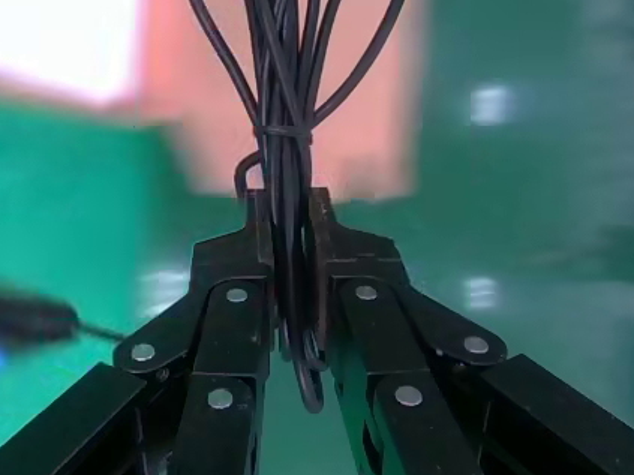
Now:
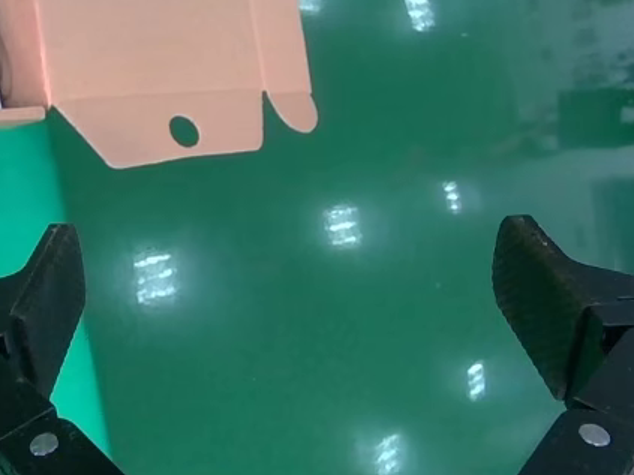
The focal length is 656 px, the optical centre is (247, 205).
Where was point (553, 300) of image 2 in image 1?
on the gripper
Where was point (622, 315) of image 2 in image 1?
on the gripper
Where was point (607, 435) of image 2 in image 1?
on the gripper
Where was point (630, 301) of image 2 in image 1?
on the gripper
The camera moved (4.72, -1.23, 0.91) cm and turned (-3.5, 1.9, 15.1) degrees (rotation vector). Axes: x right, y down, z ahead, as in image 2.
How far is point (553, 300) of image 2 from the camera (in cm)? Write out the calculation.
Same point in image 1: it moves with the camera, so can't triangulate
Depth by eye ≈ 12.3 cm
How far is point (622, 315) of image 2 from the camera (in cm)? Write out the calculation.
Same point in image 1: it moves with the camera, so can't triangulate
Depth by eye ≈ 10.9 cm
